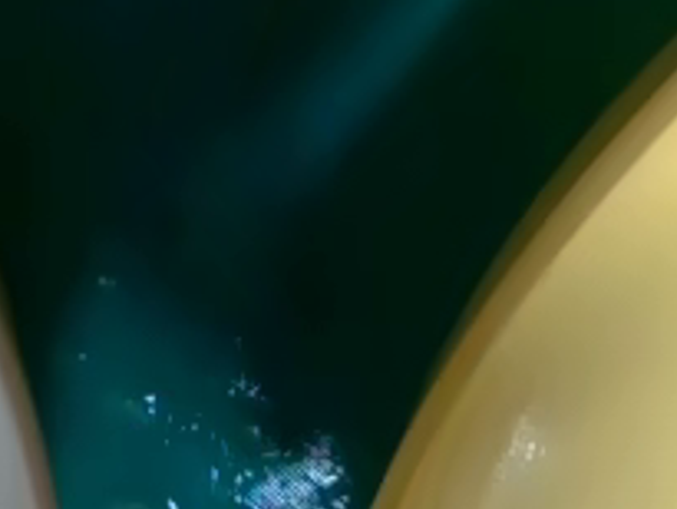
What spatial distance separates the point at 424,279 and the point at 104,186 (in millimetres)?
29

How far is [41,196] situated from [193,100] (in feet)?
0.05

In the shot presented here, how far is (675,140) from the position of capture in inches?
3.39

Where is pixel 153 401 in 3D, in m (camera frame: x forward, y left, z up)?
(0.105, 0.018, -0.014)

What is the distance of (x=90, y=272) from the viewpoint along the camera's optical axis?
98 millimetres

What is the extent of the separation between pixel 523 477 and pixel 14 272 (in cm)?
5.1

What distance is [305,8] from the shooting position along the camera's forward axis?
0.281 feet

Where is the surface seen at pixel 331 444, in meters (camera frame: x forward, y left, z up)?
(0.106, 0.001, -0.019)

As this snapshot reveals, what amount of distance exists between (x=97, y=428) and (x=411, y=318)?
0.03 metres

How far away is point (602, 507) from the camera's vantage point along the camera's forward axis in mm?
103

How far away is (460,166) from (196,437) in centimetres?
3.9

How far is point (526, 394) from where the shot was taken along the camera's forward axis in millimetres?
96

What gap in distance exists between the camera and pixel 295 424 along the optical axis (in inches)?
4.16

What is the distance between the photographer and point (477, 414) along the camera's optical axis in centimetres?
9.6

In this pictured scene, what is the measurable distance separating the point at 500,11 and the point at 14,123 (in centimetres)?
4.1

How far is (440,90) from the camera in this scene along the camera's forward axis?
8.7 cm

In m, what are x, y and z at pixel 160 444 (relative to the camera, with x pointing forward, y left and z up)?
(0.107, 0.018, -0.019)

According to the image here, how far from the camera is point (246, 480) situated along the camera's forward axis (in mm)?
109
